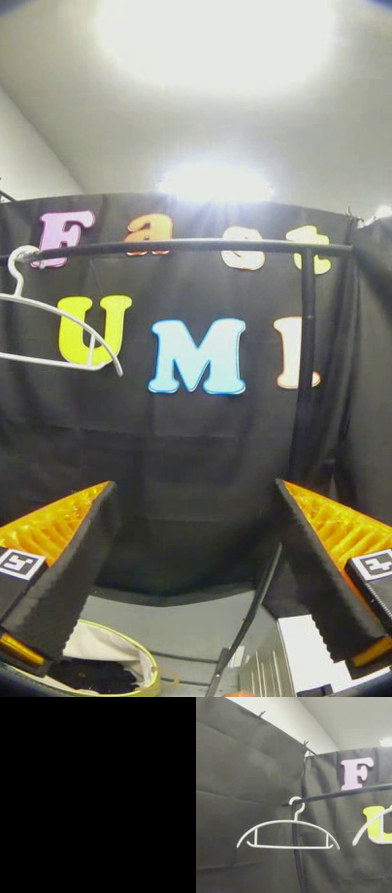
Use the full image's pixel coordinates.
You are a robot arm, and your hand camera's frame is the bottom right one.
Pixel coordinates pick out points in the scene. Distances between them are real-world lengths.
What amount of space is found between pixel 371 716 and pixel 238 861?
9.273 feet

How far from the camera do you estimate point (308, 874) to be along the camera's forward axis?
119.2 cm

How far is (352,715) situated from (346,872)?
8.626 feet

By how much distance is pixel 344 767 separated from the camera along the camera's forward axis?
4.892ft

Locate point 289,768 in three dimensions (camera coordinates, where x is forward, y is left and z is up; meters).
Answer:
(1.507, 0.055, 0.260)

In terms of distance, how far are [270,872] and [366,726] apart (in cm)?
287.1

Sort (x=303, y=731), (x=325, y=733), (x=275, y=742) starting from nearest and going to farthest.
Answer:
(x=275, y=742), (x=303, y=731), (x=325, y=733)

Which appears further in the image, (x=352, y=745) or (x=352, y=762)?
(x=352, y=745)

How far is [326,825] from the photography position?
1.30 metres

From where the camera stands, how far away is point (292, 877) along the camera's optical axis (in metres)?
1.12

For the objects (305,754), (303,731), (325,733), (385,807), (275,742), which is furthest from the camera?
(325,733)

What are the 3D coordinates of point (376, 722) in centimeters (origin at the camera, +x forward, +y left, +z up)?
(241.7, -123.0, 150.1)

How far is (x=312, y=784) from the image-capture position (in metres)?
1.56

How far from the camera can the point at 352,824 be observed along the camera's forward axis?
1.20 meters

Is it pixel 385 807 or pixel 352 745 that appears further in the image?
pixel 352 745

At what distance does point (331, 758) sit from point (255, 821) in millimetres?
1000

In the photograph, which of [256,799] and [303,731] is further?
[303,731]

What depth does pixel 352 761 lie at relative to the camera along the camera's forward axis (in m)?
1.48

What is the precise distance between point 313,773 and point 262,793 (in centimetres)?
63.4

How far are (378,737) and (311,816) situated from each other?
2441 mm

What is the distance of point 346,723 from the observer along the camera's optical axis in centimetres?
266.0

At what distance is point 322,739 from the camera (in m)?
2.70

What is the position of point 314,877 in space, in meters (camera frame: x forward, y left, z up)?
(1.158, -0.107, -0.711)
